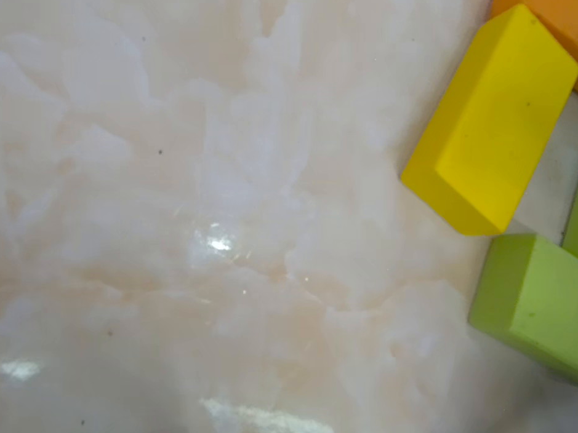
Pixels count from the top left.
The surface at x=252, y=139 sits 117mm from the camera.
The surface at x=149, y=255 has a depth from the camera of 102mm.
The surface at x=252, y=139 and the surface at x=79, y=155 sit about 46mm from each other.
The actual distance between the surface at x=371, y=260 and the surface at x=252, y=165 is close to 45mm.
